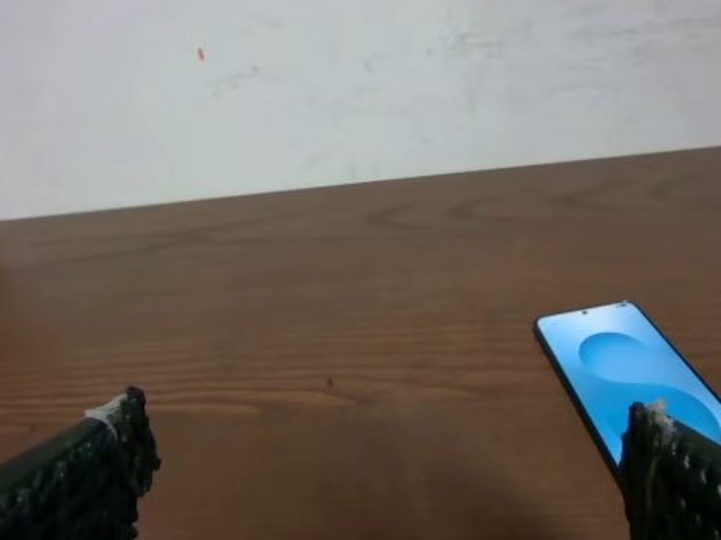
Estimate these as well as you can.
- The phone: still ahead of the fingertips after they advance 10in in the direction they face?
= no
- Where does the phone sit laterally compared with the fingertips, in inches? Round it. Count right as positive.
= 5
